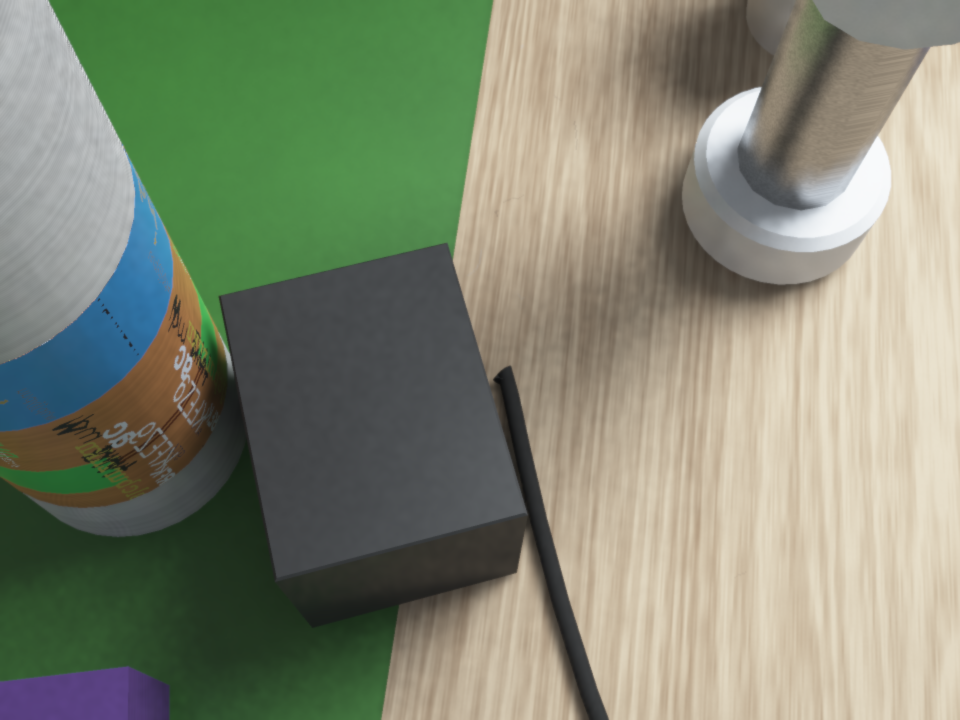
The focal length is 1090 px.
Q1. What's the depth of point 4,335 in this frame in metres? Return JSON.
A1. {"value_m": 0.250}

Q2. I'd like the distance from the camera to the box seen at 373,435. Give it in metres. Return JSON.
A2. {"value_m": 0.329}

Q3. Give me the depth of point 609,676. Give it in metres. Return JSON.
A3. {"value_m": 0.382}

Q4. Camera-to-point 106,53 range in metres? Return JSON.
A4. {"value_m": 0.485}

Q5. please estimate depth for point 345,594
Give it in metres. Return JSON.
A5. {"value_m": 0.352}

